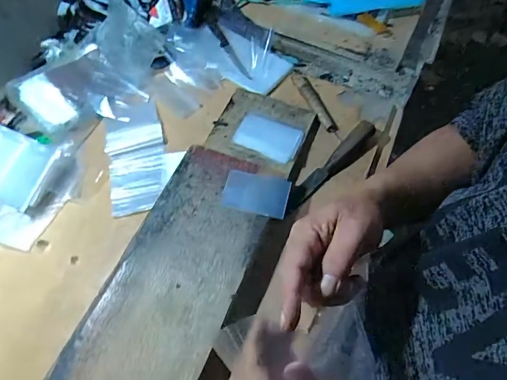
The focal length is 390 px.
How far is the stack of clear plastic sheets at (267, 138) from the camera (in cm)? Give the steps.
Endpoints: (239, 125), (297, 150)
Real size ~ 11.2 cm
Apparent size = sqrt((297 - 239)**2 + (150 - 125)**2) = 63 px
Depth = focal length * real size / apparent size = 390 * 11.2 / 63 = 69.3 cm
